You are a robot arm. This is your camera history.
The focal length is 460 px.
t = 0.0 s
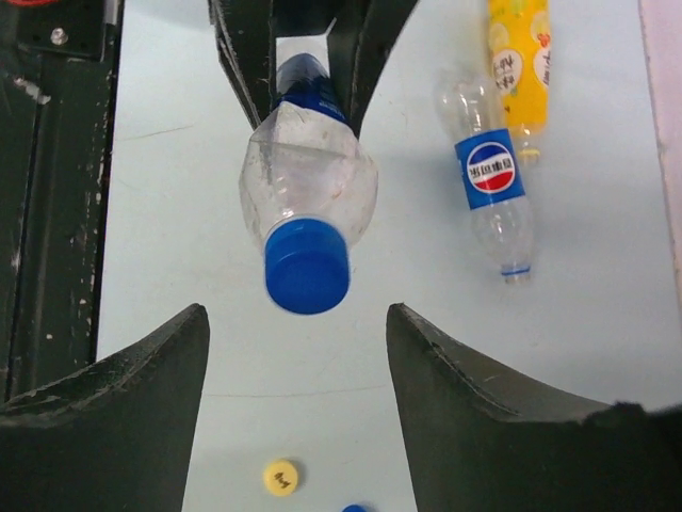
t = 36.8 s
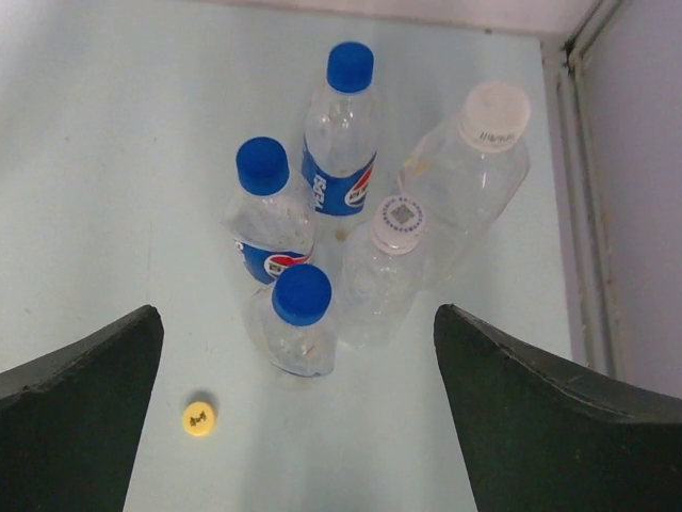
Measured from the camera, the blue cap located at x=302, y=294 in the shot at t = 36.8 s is 8.9 inches away.
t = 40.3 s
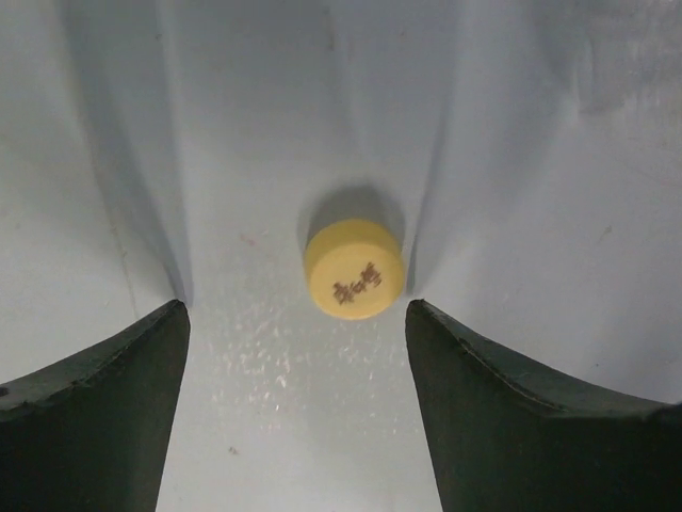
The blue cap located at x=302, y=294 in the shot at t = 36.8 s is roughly 1.1 inches across.
